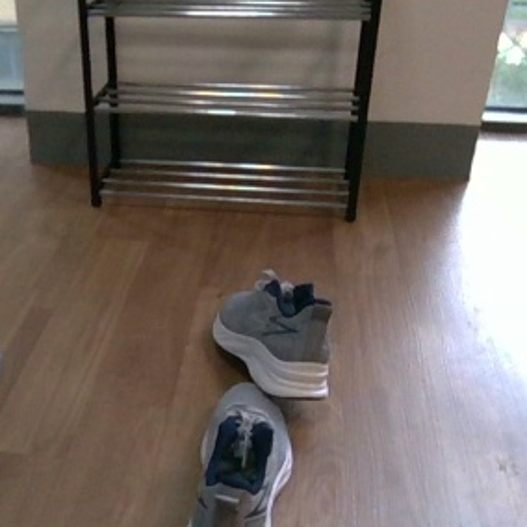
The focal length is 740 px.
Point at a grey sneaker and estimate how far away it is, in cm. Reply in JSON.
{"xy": [245, 442], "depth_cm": 72.4}
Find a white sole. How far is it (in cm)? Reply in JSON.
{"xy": [282, 377], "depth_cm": 92.4}
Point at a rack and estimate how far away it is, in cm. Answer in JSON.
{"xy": [320, 186], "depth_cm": 156.7}
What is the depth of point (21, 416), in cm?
92.1
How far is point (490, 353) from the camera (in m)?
1.03
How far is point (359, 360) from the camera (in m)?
1.02
